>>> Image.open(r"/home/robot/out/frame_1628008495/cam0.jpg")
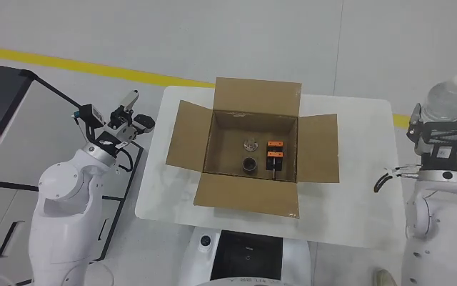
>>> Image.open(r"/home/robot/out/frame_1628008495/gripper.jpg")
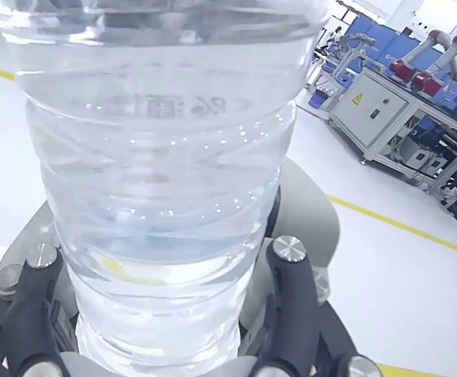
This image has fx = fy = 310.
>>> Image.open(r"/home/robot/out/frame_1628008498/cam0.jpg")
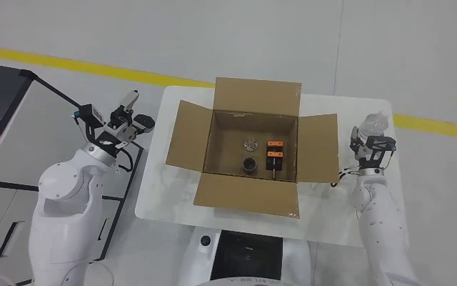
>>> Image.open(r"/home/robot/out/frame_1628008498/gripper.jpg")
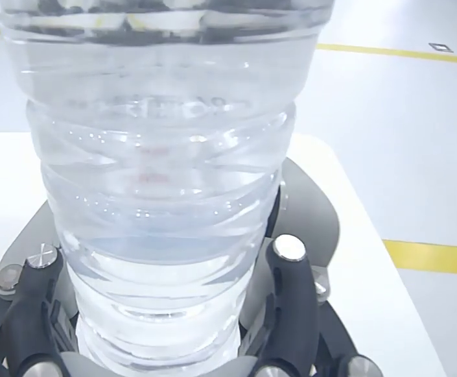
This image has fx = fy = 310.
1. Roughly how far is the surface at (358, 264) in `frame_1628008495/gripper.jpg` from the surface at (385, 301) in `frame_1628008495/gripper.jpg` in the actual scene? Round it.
Roughly 24 cm.
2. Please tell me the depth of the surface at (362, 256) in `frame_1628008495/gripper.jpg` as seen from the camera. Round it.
Maybe 234 cm.
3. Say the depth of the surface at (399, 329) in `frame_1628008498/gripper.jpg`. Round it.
Close to 25 cm.
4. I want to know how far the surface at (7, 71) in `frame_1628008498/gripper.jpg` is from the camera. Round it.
Close to 141 cm.
